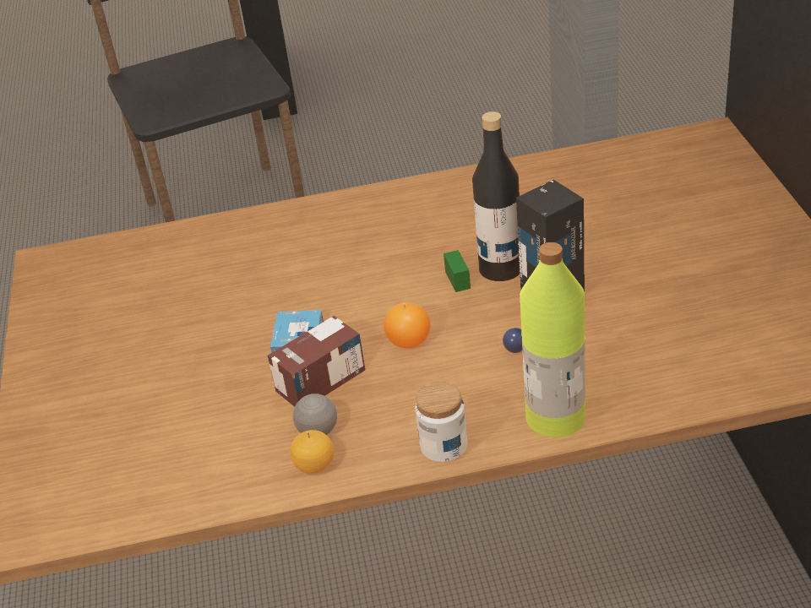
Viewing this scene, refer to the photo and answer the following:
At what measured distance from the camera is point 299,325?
1980mm

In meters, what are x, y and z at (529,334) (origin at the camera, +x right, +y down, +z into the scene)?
(0.171, 0.042, 1.667)

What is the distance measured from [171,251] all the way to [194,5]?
291.6 centimetres

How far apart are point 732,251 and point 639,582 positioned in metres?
0.78

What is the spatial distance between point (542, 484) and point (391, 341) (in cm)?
91.4

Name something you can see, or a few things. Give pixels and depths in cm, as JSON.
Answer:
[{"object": "bottle", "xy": [496, 206], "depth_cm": 197.0}]

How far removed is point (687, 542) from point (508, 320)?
0.85m

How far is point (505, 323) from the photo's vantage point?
1981 mm

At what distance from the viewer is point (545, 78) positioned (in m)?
4.15

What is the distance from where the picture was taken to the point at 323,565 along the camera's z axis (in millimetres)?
2598

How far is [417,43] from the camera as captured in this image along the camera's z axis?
14.581ft

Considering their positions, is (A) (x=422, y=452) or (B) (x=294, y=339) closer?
(A) (x=422, y=452)

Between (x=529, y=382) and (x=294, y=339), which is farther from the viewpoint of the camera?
(x=294, y=339)

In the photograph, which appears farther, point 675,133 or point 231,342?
point 675,133

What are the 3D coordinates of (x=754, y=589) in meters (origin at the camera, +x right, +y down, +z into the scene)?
(0.705, 0.577, 2.440)

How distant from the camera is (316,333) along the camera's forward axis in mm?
1885

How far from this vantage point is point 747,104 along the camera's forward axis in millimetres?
2295

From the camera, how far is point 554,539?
2591 mm
